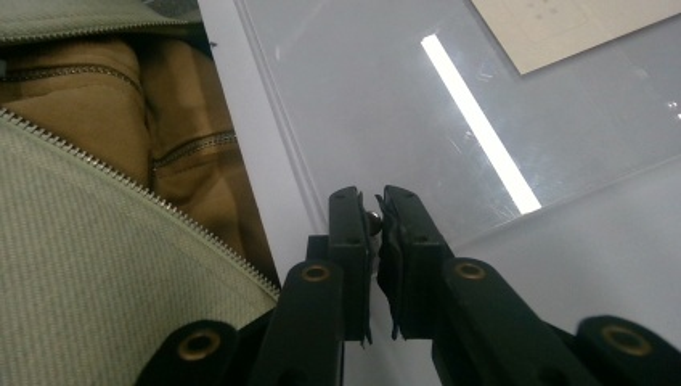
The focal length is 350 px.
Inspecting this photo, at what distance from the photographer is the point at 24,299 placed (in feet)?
0.454

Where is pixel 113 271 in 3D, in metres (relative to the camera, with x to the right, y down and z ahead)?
(-0.102, 0.035, 0.156)

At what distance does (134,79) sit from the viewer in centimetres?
22.5

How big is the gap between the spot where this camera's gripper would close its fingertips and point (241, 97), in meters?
0.122

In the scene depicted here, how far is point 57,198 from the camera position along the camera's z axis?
153 millimetres

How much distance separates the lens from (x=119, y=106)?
208mm

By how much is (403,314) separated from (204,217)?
0.190 m

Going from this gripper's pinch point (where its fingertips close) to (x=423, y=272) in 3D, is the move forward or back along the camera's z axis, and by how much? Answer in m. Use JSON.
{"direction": "back", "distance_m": 0.029}

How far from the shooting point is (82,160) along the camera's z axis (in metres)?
0.163

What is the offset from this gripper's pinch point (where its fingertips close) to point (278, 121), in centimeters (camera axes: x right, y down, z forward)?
(-4.3, -4.6, 8.1)

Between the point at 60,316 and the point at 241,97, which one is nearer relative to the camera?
the point at 60,316

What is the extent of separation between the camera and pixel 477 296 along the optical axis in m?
0.065

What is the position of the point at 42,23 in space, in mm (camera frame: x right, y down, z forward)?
(-174, -99, 203)

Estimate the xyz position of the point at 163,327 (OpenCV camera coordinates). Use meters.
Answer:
(-0.083, 0.063, 0.163)

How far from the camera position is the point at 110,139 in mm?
198

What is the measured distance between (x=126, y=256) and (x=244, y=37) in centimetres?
13.8

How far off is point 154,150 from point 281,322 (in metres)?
0.249

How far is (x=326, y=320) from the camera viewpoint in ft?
0.197

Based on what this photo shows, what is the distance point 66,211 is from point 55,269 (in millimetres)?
25

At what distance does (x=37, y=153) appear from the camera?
15.5cm

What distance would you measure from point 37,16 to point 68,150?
0.343ft

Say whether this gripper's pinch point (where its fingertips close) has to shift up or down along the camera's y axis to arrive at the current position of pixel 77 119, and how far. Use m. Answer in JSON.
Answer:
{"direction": "up", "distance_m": 0.047}

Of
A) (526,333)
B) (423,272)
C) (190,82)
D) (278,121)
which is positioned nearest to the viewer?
(526,333)

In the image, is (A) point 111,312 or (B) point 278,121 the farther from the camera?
(B) point 278,121

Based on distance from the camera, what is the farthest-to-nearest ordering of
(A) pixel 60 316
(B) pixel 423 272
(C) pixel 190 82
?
(C) pixel 190 82
(A) pixel 60 316
(B) pixel 423 272

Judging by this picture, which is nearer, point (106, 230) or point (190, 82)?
point (106, 230)

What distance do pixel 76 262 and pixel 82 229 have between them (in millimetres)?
15
